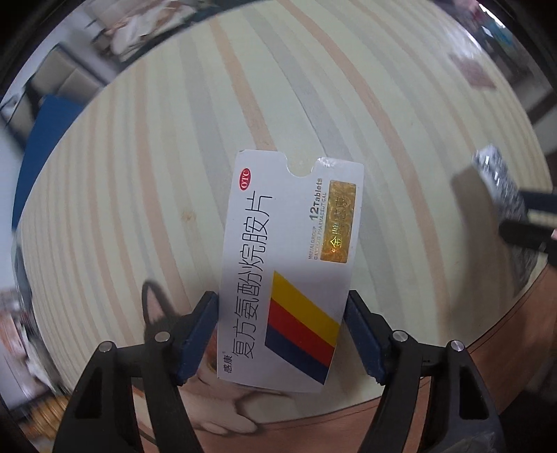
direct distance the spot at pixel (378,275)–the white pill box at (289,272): 7.6 cm.
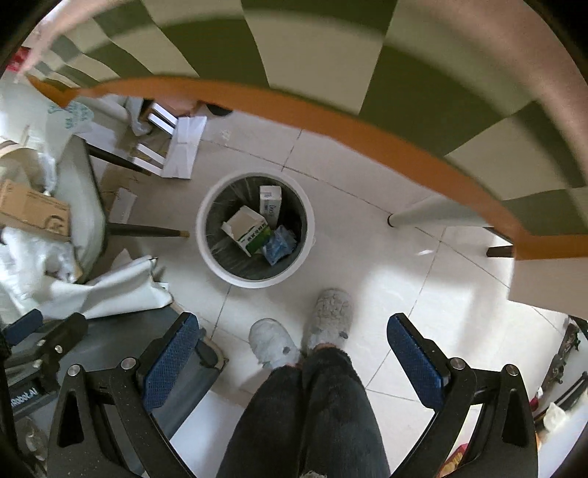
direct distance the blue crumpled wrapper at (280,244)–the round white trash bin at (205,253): 19.6 cm.
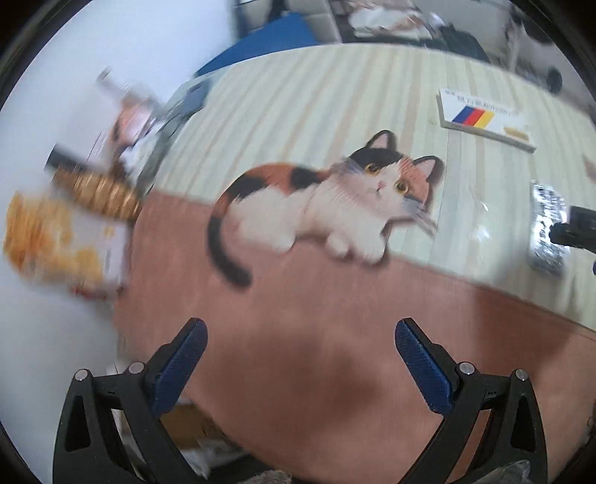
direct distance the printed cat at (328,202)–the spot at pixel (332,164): 5.1 cm.
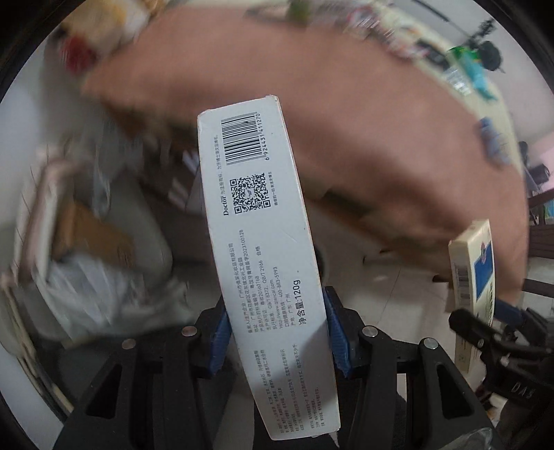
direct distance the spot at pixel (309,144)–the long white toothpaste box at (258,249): 16.5 cm.
